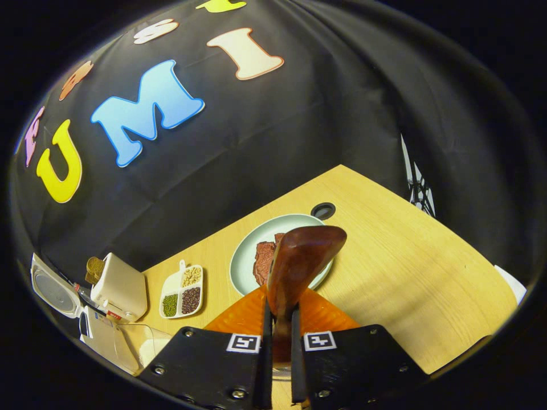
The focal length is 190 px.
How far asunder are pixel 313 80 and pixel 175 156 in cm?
50.8

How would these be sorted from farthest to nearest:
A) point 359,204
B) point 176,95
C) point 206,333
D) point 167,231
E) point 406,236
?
1. point 167,231
2. point 176,95
3. point 359,204
4. point 406,236
5. point 206,333

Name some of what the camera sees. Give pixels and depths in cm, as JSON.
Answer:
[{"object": "light wooden table", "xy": [397, 273], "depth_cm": 19.6}, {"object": "wooden spoon", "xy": [301, 256], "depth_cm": 7.3}]

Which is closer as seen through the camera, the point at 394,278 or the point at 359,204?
the point at 394,278

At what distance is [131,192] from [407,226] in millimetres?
739

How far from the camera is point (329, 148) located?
0.555 m

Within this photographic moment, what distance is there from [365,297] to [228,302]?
0.772ft

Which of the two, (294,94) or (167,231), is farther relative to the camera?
(167,231)

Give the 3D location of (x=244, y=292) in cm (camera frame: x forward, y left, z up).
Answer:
(26.9, 5.0, -16.6)

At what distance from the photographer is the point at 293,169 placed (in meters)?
0.573

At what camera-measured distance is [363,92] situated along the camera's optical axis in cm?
42.6

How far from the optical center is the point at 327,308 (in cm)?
9.4

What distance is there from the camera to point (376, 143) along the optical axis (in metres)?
0.509

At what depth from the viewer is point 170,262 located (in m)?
0.474

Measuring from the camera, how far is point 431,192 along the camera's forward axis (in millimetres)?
478

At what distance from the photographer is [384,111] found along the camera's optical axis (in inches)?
17.13

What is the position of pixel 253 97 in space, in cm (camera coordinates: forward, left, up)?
(45.4, 6.1, 36.5)

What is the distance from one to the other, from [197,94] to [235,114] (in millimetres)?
149
